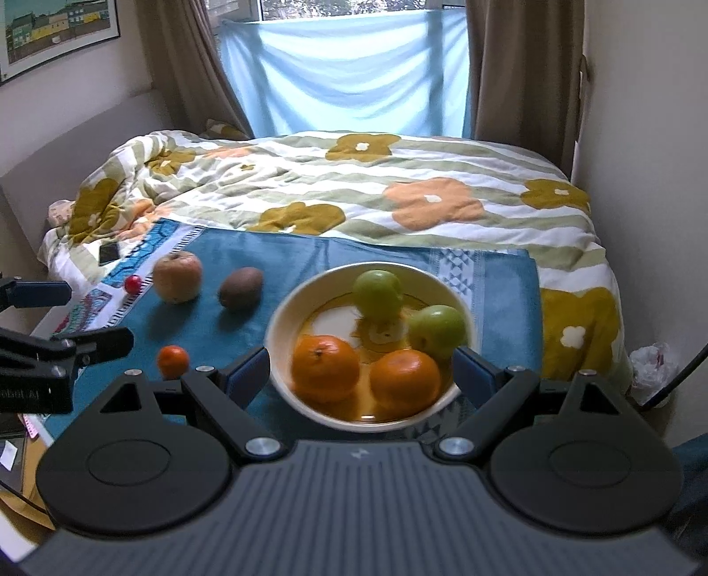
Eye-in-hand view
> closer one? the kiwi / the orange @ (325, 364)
the orange
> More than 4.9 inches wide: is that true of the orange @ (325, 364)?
no
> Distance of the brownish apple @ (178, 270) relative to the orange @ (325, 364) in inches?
9.3 inches
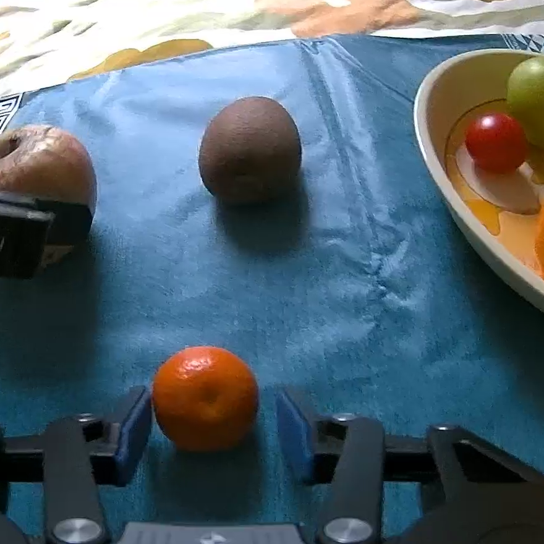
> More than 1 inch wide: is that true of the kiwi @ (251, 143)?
yes
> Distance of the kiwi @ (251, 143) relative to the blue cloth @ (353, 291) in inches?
3.1 inches
